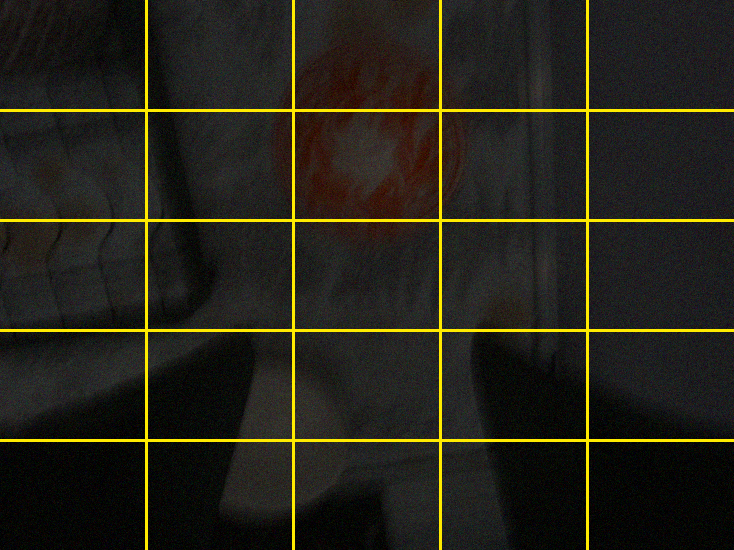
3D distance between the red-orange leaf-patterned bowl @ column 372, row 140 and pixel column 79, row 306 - 0.25 meters
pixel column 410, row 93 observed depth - 0.28 meters
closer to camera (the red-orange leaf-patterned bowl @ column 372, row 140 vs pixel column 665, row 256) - pixel column 665, row 256
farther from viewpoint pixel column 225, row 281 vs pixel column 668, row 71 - pixel column 225, row 281
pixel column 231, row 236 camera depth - 0.33 meters
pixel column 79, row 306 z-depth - 0.34 meters
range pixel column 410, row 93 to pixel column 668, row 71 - 0.14 meters
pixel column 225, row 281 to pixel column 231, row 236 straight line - 0.03 meters
